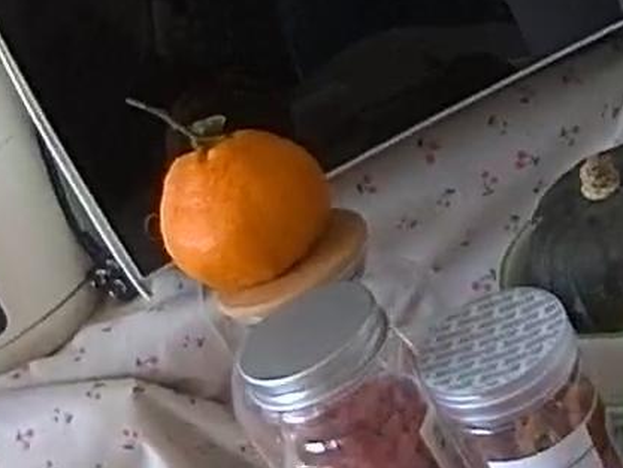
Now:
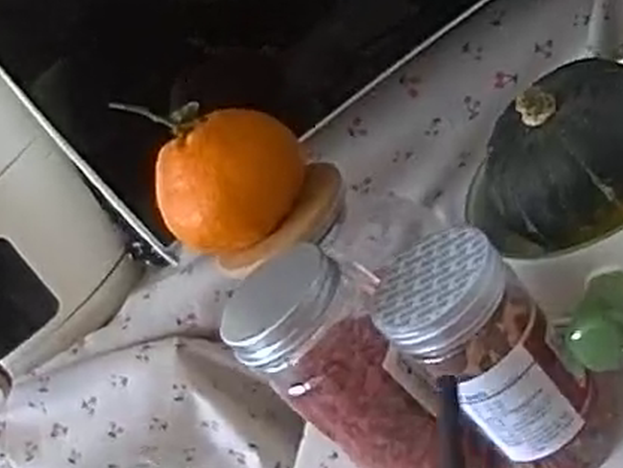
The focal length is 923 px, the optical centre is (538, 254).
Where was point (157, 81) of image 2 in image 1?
[166, 93]
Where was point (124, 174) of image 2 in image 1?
[115, 186]
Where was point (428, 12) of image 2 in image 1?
[466, 73]
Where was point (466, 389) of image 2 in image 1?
out of view
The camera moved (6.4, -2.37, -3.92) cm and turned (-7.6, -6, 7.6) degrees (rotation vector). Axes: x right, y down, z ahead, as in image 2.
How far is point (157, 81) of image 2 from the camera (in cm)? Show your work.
Same point in image 1: (166, 93)
Lens distortion: too large to triangulate
Estimated depth ~ 52.1 cm
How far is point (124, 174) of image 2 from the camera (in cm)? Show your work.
Same point in image 1: (115, 186)
Lens distortion: too large to triangulate
Estimated depth ~ 53.5 cm
